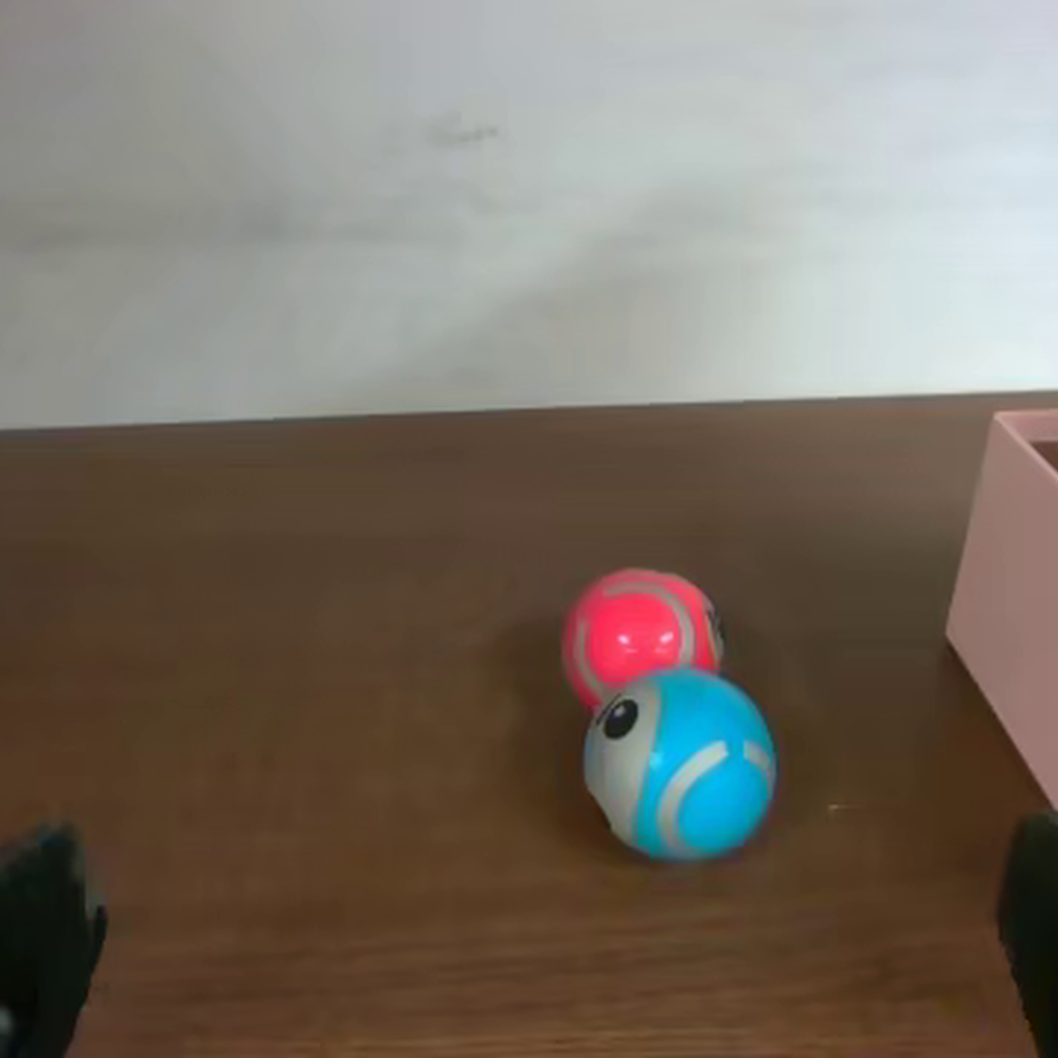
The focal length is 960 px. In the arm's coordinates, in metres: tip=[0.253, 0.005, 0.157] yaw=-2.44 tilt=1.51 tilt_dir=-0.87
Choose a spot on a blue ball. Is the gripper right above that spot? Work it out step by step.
Blue ball: at (677, 759)
Spot straight below the gripper: below the picture
Offset right in the picture ≈ 0.032 m
Offset up in the picture ≈ 0.140 m
Picture right, in the arm's axes = (cos(yaw), sin(yaw)) = (cos(-2.44), sin(-2.44)) = (-0.764, -0.645)
Picture up, in the arm's axes = (-sin(yaw), cos(yaw)) = (0.645, -0.764)
Move = offset right × picture right + offset up × picture up = 0.032 × (-0.764, -0.645) + 0.140 × (0.645, -0.764) = (0.066, -0.128) m
Target = tip + move = (0.253, 0.005) + (0.066, -0.128) = (0.319, -0.123) m
Distance to move = √(0.066² + (-0.128)²) = 0.144 m
Lined up (within 0.02 m)? 0.144 ≥ 0.02, so no
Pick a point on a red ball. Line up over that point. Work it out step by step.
Red ball: at (645, 618)
Spot straight below the gripper: below the picture
Offset right in the picture ≈ 0.027 m
Offset up in the picture ≈ 0.207 m
Picture right, in the arm's axes = (cos(yaw), sin(yaw)) = (cos(-2.44), sin(-2.44)) = (-0.764, -0.645)
Picture up, in the arm's axes = (-sin(yaw), cos(yaw)) = (0.645, -0.764)
Move = offset right × picture right + offset up × picture up = 0.027 × (-0.764, -0.645) + 0.207 × (0.645, -0.764) = (0.113, -0.176) m
Target = tip + move = (0.253, 0.005) + (0.113, -0.176) = (0.366, -0.171) m
Distance to move = √(0.113² + (-0.176)²) = 0.209 m
Already lined up (within 0.02 m)? 0.209 ≥ 0.02, so no
